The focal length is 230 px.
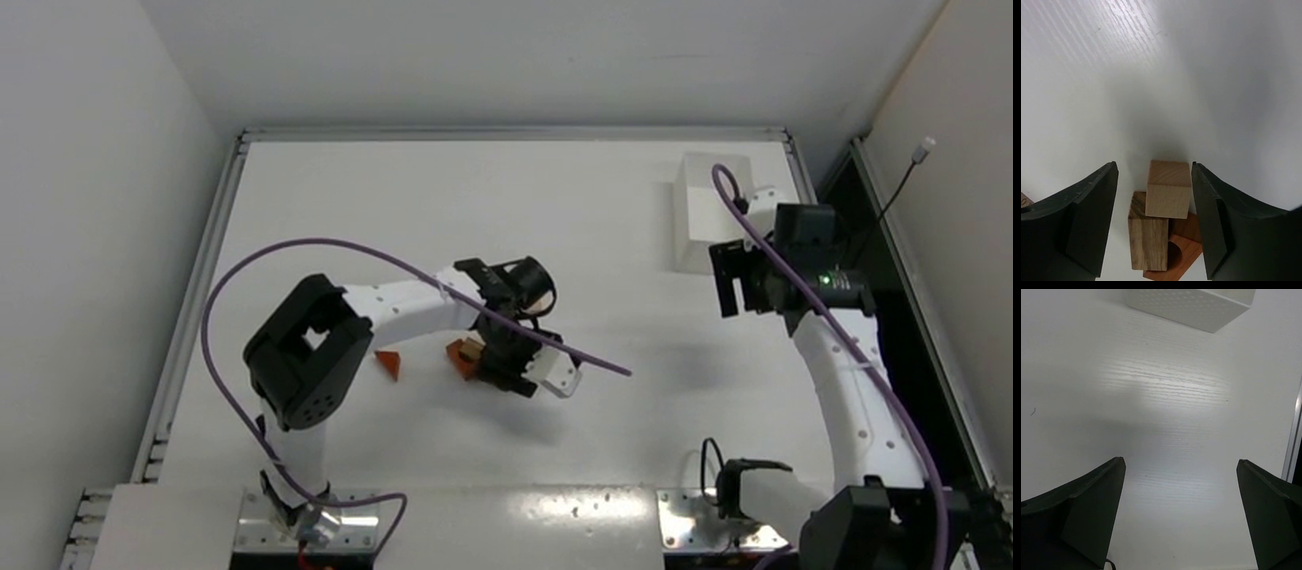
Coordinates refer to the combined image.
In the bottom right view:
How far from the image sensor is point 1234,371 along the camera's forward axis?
1.040ft

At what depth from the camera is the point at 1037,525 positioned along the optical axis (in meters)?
0.063

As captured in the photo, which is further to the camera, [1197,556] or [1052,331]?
[1197,556]

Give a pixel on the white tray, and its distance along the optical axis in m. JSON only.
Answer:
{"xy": [1191, 307], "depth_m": 0.241}

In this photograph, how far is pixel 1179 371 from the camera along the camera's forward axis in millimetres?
308

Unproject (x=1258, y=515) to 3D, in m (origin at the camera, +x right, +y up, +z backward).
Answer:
(0.046, -0.041, -0.104)

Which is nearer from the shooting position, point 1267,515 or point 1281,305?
point 1267,515

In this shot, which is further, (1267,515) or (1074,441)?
(1074,441)

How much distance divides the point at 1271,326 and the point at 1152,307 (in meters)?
0.172

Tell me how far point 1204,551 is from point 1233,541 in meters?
0.052

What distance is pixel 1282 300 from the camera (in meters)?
0.308

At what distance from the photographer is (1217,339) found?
307 millimetres

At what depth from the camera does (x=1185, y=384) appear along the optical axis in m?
0.312

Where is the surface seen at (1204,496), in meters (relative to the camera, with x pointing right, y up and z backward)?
(0.064, -0.101, -0.342)

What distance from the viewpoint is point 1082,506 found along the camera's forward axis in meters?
0.090

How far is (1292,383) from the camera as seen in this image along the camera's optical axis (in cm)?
33.1

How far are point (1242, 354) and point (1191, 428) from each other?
126mm

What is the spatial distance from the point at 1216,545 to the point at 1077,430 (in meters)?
0.275
